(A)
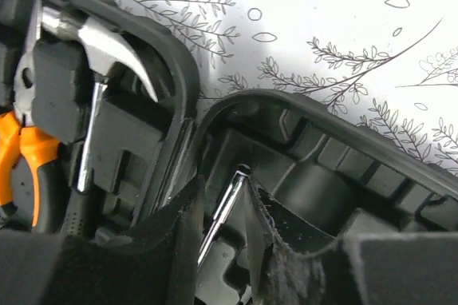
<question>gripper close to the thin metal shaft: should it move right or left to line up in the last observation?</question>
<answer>left</answer>
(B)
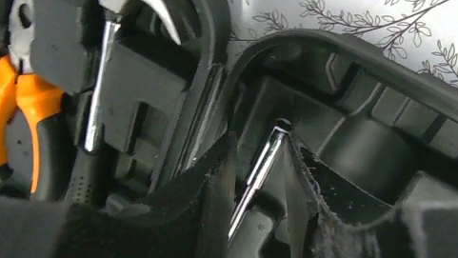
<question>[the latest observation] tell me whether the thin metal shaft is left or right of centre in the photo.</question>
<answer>left</answer>
